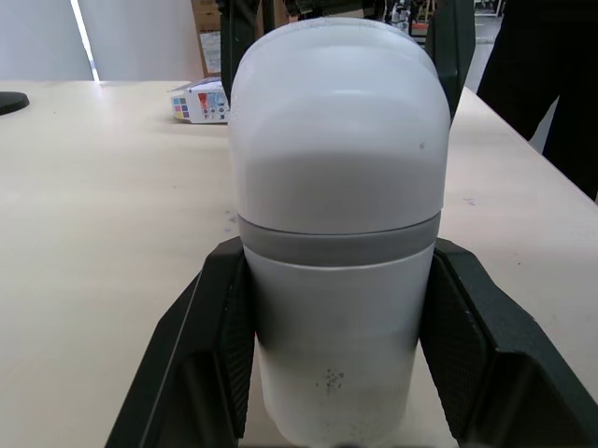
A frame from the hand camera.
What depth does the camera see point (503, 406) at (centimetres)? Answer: 6.1 centimetres
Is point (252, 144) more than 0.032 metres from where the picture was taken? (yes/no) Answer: yes
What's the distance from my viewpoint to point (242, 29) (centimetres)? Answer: 12.8 centimetres
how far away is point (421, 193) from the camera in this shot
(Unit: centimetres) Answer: 6.6 centimetres
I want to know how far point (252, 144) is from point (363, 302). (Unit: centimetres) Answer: 3.6 centimetres
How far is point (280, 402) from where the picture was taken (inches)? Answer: 3.5 inches
